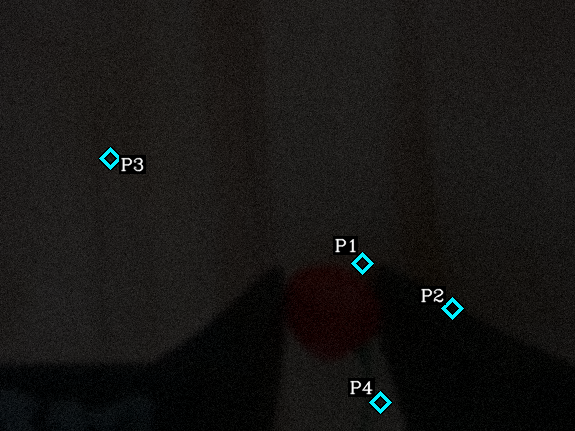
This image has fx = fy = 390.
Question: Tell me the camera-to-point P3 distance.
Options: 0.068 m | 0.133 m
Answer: 0.133 m

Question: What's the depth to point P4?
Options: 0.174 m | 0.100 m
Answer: 0.100 m

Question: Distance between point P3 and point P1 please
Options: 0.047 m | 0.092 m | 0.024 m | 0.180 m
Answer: 0.092 m

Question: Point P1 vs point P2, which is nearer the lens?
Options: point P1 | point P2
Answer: point P2

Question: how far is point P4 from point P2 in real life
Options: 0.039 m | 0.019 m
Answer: 0.039 m

